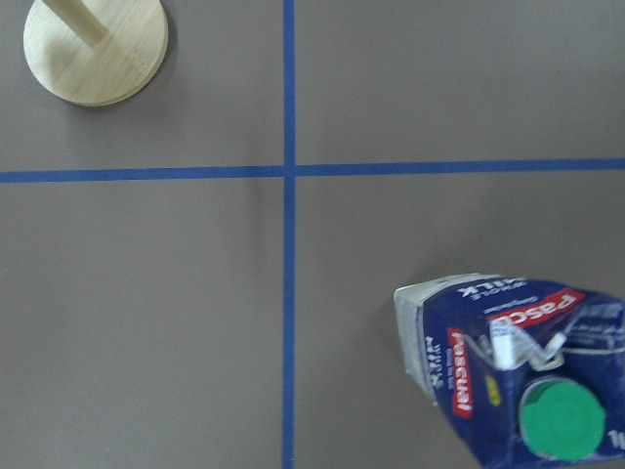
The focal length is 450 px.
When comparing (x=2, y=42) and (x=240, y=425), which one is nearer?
(x=240, y=425)

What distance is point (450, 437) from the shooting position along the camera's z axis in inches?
14.95

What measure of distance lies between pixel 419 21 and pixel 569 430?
1.140 feet

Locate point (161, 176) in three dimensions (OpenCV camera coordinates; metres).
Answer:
(-0.133, -0.053, 0.398)

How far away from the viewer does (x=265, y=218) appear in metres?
0.394

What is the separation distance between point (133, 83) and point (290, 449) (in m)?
0.340

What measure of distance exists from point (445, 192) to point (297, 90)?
158mm

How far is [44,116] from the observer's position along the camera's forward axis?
1.324ft

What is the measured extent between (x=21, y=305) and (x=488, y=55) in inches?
18.19

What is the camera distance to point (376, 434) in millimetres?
380

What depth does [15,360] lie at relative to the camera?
390 millimetres

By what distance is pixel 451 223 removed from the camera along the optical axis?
0.390 m

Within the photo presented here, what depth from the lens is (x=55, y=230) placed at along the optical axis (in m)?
0.397

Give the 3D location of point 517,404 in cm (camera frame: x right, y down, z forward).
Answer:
(8.5, 6.9, 18.9)

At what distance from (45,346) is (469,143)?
406mm

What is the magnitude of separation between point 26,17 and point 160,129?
6.49 inches

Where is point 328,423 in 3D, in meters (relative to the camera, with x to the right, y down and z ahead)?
(0.013, 0.156, 0.382)

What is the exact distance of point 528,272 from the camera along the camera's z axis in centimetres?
38.6

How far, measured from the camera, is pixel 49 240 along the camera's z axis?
1.300 ft
